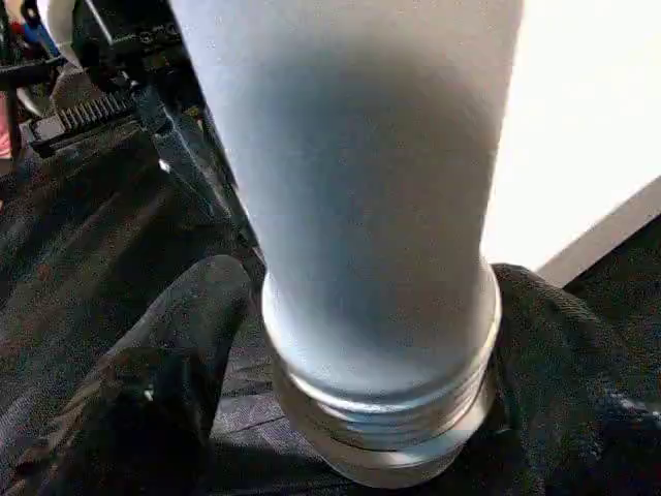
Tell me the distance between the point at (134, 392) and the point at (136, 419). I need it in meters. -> 0.004 m
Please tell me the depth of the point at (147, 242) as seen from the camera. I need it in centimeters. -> 21.4 cm
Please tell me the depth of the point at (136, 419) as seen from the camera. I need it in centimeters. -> 6.2 cm
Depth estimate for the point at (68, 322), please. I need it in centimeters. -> 18.6 cm
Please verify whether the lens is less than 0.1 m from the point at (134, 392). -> yes
